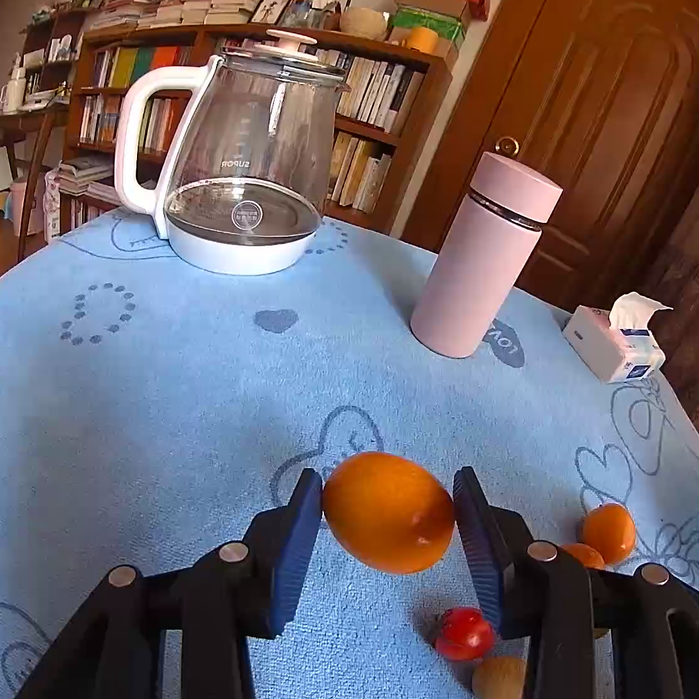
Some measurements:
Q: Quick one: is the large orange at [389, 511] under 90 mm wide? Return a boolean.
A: True
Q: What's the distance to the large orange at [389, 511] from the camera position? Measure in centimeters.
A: Close to 10.6 cm.
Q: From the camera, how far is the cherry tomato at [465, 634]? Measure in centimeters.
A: It's roughly 13.5 cm from the lens.
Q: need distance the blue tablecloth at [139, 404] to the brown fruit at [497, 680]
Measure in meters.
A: Just about 0.219 m.
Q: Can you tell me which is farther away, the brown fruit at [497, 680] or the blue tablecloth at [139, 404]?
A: The more distant is the blue tablecloth.
